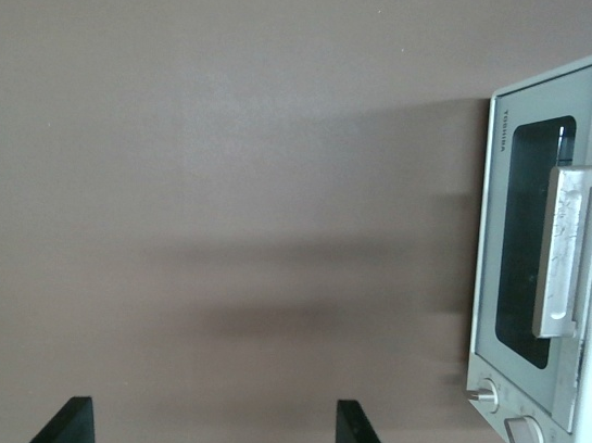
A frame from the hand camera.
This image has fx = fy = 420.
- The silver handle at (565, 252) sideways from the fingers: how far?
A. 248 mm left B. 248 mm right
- B. 248 mm right
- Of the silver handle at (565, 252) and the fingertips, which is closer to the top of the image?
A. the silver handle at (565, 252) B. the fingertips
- A. the silver handle at (565, 252)
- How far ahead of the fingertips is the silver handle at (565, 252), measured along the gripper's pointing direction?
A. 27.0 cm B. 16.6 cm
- B. 16.6 cm
